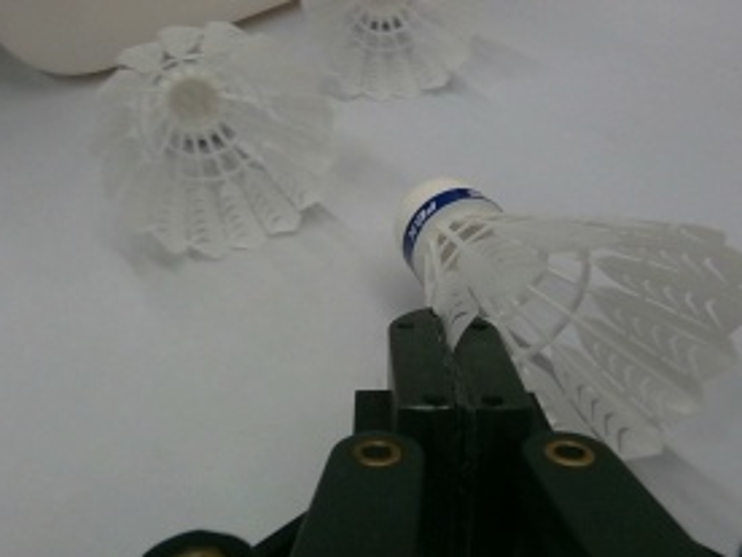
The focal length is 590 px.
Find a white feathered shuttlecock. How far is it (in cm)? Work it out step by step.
Pixel: (614, 302)
Edge pixels: (428, 298), (732, 354)
Apparent span = √((732 − 428)² + (354 − 298)²) = 309 px
Physical span ≈ 6.0 cm
Distance = focal length × physical span / apparent span = 590 × 6.0 / 309 = 11.5 cm
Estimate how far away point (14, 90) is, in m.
0.236
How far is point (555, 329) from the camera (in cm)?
11.9
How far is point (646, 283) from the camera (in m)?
0.114
